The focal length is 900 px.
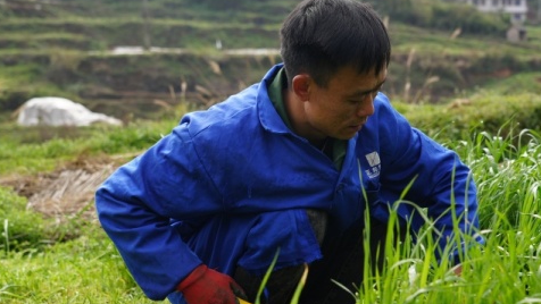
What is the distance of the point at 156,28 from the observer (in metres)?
38.0

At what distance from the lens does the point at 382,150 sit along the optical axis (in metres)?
2.51

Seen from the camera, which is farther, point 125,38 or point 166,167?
point 125,38

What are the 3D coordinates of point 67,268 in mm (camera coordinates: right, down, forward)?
(-835, 480, 3704)

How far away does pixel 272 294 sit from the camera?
93.7 inches

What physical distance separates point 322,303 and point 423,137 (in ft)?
1.84

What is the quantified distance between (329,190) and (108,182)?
57cm

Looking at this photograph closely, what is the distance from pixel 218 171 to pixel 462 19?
38.4 meters

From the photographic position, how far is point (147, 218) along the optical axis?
7.44ft

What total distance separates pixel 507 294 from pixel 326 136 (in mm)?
955

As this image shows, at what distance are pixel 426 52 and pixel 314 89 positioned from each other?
29246mm

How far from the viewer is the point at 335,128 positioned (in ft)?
7.41

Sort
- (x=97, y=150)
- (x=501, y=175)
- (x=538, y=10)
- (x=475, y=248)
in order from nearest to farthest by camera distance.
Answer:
1. (x=475, y=248)
2. (x=501, y=175)
3. (x=97, y=150)
4. (x=538, y=10)

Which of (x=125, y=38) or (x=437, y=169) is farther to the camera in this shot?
(x=125, y=38)

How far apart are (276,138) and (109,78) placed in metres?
30.0

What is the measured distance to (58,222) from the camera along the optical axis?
16.2 feet

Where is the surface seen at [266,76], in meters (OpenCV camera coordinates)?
(-0.01, -0.21, 2.46)

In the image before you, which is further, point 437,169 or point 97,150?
point 97,150

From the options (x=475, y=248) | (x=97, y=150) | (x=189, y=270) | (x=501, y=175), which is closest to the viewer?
(x=475, y=248)

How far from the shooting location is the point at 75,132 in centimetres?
1319

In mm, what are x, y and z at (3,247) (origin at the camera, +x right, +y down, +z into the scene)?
(-1351, 488, 4574)

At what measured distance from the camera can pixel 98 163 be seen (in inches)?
269

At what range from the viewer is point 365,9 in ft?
7.44
